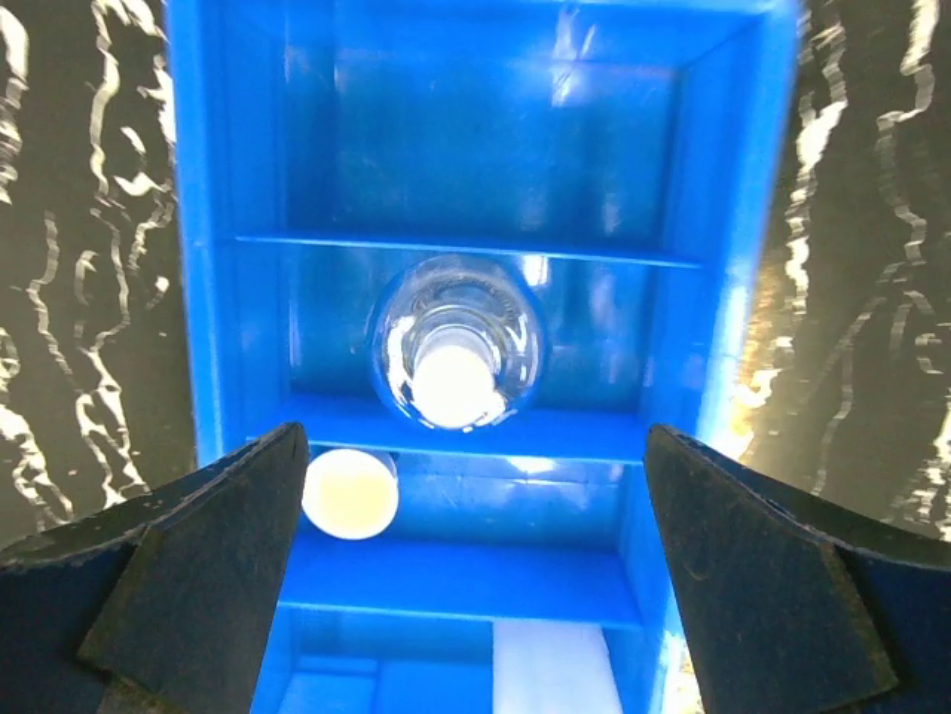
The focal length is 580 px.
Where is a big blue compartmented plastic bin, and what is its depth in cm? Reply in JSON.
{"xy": [589, 145], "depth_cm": 26.6}
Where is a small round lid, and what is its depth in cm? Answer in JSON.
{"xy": [351, 497], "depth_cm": 27.0}
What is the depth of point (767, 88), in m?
0.185
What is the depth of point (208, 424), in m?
0.217
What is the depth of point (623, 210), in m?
0.273
